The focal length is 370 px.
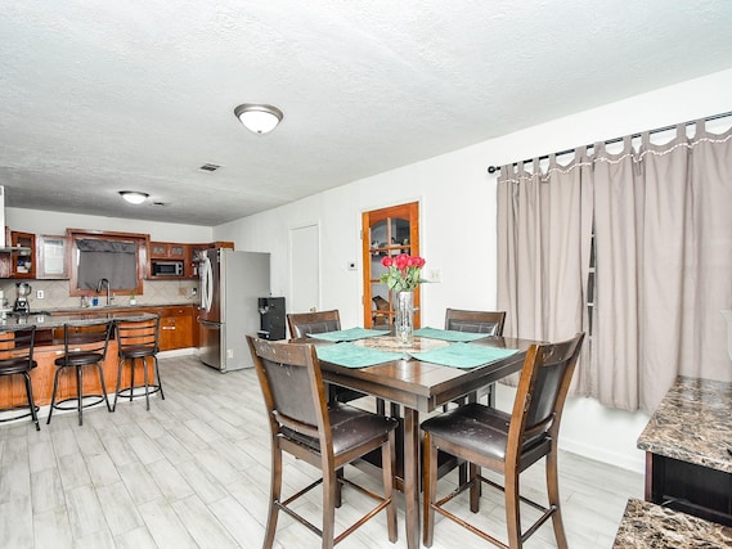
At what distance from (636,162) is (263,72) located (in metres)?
2.35

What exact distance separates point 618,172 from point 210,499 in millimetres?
3236

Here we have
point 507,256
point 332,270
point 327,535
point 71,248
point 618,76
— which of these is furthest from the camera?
point 71,248

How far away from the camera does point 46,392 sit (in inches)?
138

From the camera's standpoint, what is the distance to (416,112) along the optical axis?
2594 mm

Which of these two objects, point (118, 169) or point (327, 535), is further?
point (118, 169)

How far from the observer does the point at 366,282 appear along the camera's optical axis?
4.15 m

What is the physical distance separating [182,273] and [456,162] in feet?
17.7

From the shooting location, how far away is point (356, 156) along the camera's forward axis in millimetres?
3481

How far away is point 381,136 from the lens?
9.95 feet

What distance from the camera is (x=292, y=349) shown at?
1.39 m

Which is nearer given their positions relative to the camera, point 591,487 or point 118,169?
point 591,487

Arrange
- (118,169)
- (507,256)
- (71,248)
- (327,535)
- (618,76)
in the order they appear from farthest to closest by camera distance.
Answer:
(71,248), (118,169), (507,256), (618,76), (327,535)

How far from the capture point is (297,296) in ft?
17.2

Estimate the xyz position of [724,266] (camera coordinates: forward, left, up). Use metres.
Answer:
(2.06, -1.98, 0.04)

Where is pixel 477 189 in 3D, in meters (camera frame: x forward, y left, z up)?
(3.21, -0.97, 0.74)

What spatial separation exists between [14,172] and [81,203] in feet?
4.97

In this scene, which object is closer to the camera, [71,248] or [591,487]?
[591,487]

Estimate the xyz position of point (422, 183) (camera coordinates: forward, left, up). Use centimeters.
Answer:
(363, -56, 90)

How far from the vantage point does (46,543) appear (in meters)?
1.77

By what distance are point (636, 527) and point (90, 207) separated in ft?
22.2

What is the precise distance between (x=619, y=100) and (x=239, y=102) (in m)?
2.50

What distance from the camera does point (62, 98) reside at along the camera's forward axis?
88.9 inches
